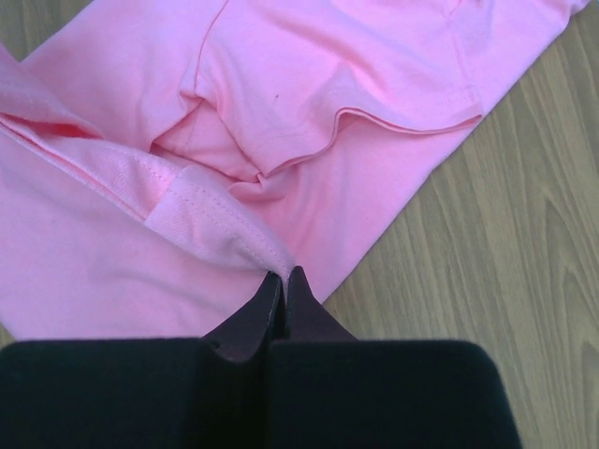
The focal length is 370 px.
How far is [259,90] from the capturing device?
23.6cm

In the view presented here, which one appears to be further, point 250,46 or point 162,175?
point 250,46

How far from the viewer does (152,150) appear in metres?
0.232

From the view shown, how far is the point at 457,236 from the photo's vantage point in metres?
0.231

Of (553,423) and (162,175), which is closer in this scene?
(162,175)

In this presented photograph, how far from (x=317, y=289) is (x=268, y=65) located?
14.6cm

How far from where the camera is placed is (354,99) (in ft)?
0.770

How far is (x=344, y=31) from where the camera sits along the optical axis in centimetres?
24.1

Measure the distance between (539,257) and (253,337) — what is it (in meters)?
0.221

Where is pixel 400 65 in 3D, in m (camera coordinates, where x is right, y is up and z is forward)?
(0.064, 0.105, 0.239)

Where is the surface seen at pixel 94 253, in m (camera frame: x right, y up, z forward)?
(-0.127, -0.016, 0.226)

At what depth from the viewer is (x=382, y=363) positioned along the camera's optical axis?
1.27 inches

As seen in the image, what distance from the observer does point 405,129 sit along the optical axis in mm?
233

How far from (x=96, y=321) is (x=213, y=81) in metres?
0.165

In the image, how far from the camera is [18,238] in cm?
22.7

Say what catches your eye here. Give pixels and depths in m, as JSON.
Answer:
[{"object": "cloth", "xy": [211, 220], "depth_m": 0.136}]

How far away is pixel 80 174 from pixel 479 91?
0.230 m
